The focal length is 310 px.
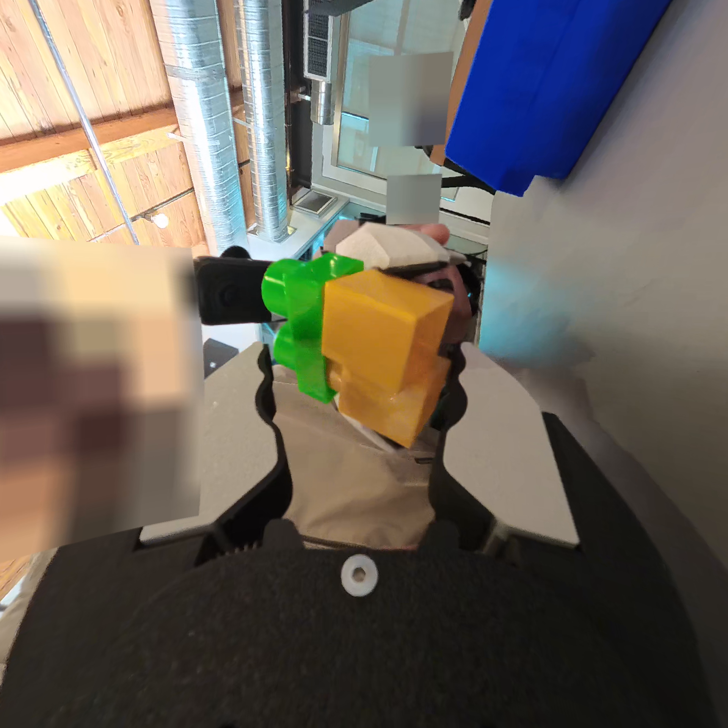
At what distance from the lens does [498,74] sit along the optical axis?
0.707 ft

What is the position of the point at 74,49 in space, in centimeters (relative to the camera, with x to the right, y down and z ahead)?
(-190.8, -207.3, 201.3)

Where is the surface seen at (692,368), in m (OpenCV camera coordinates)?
(0.099, 0.001, 0.092)

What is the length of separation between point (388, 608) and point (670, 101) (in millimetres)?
246

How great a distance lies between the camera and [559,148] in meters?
0.238

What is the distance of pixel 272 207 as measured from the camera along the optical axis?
361.0 cm

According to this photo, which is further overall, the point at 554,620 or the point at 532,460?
the point at 532,460

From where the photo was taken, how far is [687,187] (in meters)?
0.120

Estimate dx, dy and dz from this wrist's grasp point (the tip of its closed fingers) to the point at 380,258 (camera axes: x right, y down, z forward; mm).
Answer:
(7, -34, -18)

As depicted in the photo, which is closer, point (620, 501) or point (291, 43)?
point (620, 501)

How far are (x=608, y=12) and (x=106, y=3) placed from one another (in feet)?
11.483

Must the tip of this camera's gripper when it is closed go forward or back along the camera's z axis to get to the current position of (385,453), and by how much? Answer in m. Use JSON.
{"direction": "forward", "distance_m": 0.277}

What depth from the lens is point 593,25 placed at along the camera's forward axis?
19.4 cm

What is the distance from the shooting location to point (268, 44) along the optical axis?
2.594 m

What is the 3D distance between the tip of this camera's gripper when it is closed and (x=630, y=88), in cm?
24.7

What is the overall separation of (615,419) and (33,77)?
328.6cm

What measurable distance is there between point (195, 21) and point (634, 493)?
3.304 m

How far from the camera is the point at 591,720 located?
36 millimetres

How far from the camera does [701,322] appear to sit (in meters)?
0.094

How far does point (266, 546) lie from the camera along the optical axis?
0.056 m

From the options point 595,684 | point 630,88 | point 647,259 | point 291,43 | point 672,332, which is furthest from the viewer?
point 291,43

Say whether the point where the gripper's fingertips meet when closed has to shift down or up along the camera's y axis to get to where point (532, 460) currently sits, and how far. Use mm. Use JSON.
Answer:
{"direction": "down", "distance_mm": 33}

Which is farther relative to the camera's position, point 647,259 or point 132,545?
point 647,259

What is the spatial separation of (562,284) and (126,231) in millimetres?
3630

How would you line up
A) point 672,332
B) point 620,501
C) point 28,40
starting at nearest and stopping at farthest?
point 620,501 < point 672,332 < point 28,40

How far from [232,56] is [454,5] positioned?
8.494ft

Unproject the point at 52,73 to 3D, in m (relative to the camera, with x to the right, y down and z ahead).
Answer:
(-1.995, -1.859, 1.954)
